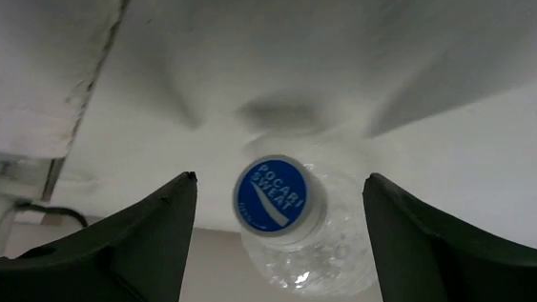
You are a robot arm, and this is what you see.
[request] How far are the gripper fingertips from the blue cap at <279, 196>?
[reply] Approximately 32 mm.
